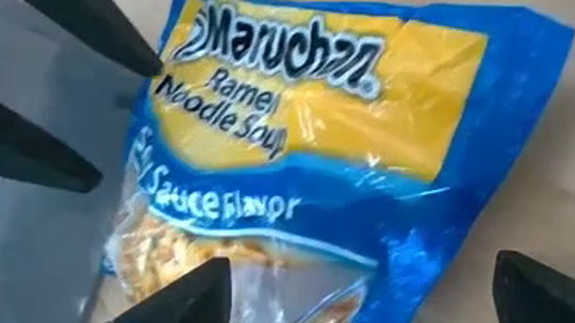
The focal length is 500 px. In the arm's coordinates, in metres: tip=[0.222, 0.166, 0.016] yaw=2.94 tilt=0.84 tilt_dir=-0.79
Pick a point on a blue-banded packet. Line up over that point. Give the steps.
Blue-banded packet: at (336, 116)
Going straight down, the gripper lands at: (361, 277)
Gap right in the image ≈ -0.003 m
Gap up in the image ≈ 0.034 m
Image right, in the arm's axes = (cos(yaw), sin(yaw)) = (cos(2.94), sin(2.94)) = (-0.980, 0.200)
Image up, in the arm's axes = (-sin(yaw), cos(yaw)) = (-0.200, -0.980)
Move = gap right × image right + gap up × image up = -0.003 × (-0.980, 0.200) + 0.034 × (-0.200, -0.980) = (-0.004, -0.034) m
New position = tip + move = (0.222, 0.166) + (-0.004, -0.034) = (0.218, 0.132) m
Distance to move = √((-0.004)² + (-0.034)²) = 0.034 m
Lined up before moving (within 0.02 m)? 0.034 ≥ 0.02, so no
